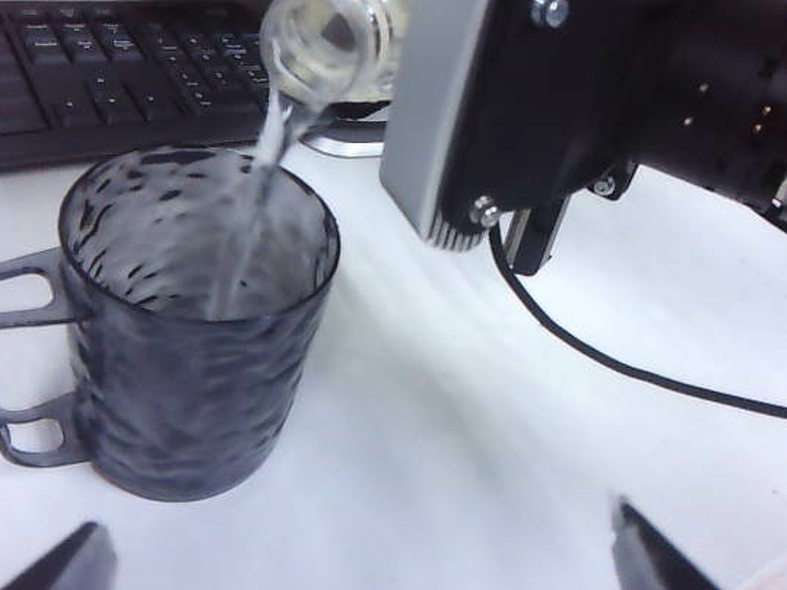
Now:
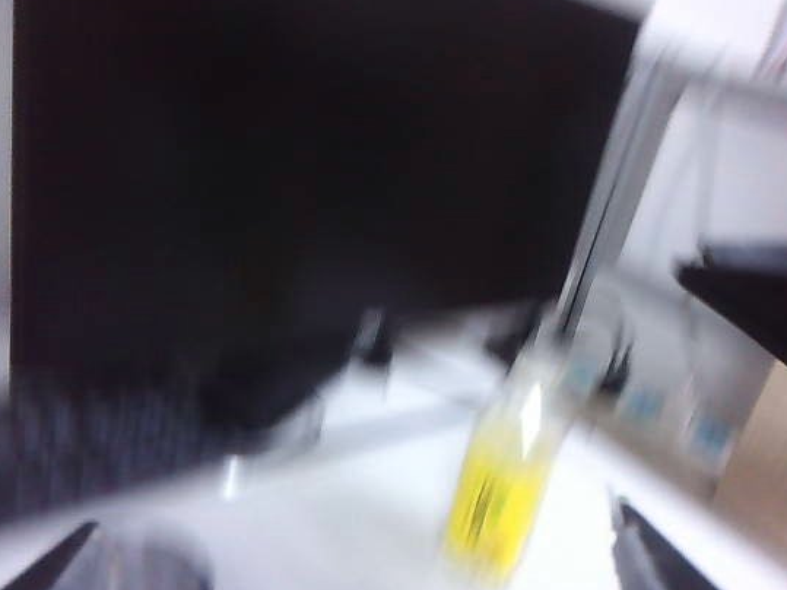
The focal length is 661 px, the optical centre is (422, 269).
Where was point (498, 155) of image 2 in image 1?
out of view
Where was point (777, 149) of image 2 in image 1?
out of view
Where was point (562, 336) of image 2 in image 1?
hidden
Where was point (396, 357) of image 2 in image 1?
hidden
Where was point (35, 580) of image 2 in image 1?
on the gripper
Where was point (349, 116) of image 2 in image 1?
out of view
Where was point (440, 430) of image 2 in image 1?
hidden
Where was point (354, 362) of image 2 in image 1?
hidden
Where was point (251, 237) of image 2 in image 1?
out of view
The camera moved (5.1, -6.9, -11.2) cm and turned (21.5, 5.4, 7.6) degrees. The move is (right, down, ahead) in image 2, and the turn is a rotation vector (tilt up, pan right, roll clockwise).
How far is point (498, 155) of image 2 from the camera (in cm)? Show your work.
Same point in image 1: out of view, so can't triangulate
Depth by eye ~ 58.6 cm
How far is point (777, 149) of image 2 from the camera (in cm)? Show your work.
Same point in image 1: out of view, so can't triangulate
Depth by eye ~ 71.1 cm
